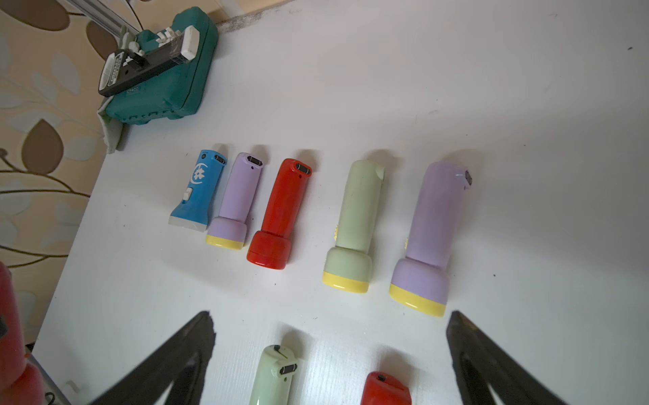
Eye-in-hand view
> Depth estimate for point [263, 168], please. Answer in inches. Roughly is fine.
Looking through the camera, point [263, 168] is about 13 in away.
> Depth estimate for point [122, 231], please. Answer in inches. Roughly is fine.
Looking through the camera, point [122, 231] is about 17 in away.
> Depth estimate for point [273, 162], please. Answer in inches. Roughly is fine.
Looking through the camera, point [273, 162] is about 13 in away.
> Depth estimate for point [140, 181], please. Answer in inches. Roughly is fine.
Looking through the camera, point [140, 181] is about 18 in away.
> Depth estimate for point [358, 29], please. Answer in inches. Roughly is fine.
Looking through the camera, point [358, 29] is about 13 in away.
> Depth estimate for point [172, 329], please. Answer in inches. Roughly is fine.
Looking through the camera, point [172, 329] is about 13 in away.
